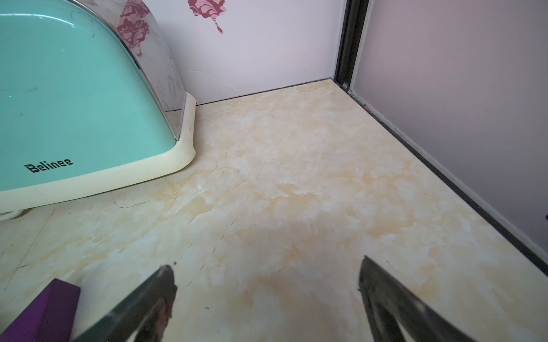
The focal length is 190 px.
Between the purple wedge at column 44, row 314 and the mint toaster at column 74, row 103, the end-of-arm tool is nearest to the purple wedge.
